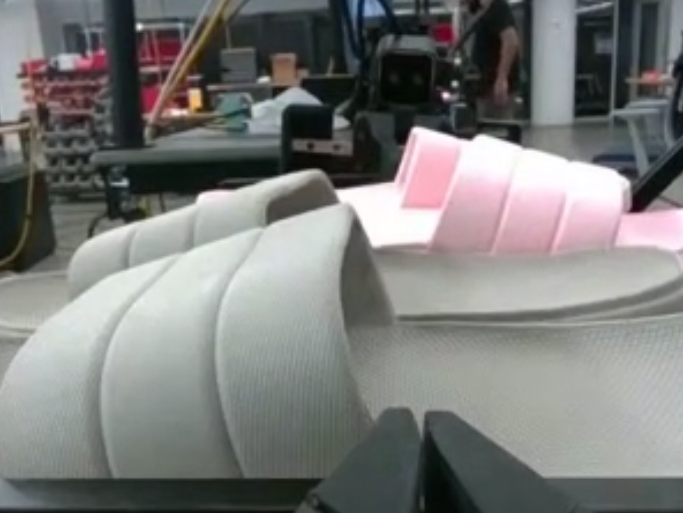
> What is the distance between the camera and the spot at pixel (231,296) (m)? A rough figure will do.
Measured from the camera, the spot at pixel (231,296) is 0.15 m away.
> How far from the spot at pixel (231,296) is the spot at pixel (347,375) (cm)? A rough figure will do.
The spot at pixel (347,375) and the spot at pixel (231,296) sit about 3 cm from each other.
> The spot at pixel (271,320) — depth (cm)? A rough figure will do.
Along the camera's viewing axis, the spot at pixel (271,320) is 14 cm out.
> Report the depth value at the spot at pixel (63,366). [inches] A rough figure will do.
In camera coordinates, the spot at pixel (63,366) has a depth of 6 in.
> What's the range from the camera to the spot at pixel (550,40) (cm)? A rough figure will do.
In this image, the depth of the spot at pixel (550,40) is roughly 384 cm.
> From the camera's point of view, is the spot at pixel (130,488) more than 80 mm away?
Yes
